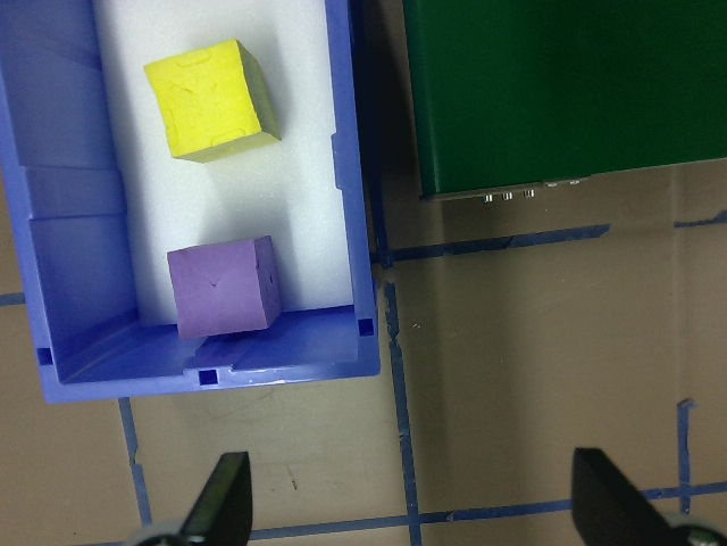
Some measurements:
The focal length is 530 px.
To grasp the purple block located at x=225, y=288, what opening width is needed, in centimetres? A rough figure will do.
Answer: 7 centimetres
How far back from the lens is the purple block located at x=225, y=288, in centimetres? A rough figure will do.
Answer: 35 centimetres
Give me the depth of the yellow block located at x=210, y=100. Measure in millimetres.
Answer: 328 millimetres
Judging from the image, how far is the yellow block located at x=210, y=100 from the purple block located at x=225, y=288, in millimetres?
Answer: 119 millimetres
